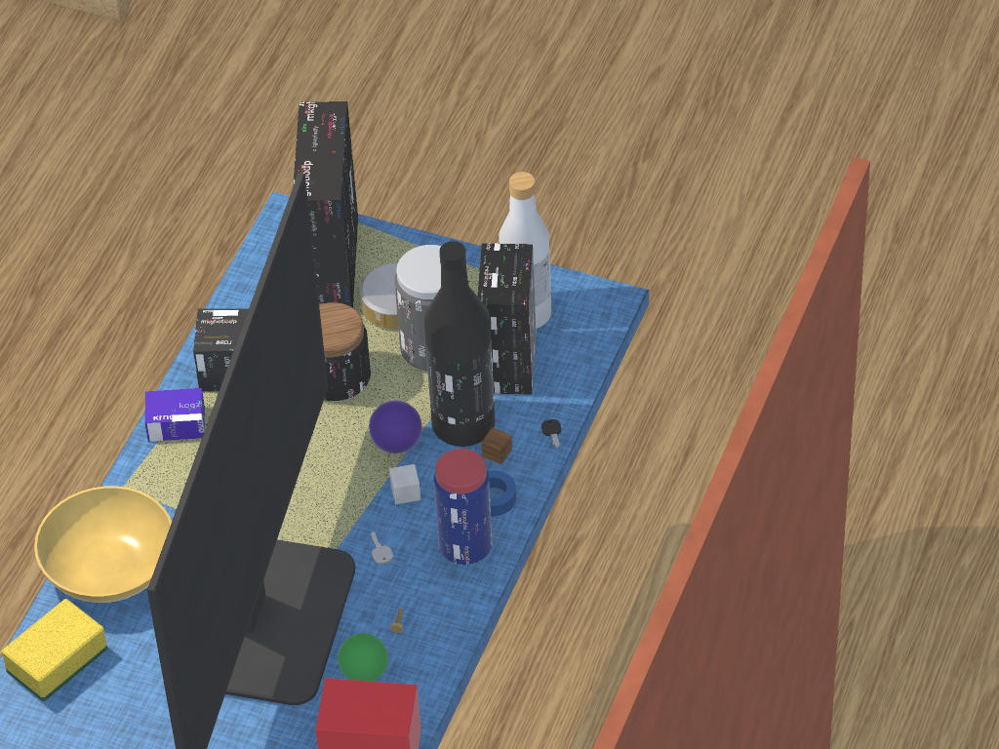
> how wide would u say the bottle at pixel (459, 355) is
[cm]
I'd say 7cm.
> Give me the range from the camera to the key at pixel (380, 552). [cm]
That's 403cm.
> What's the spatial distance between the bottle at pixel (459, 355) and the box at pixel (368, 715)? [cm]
Just about 47cm.
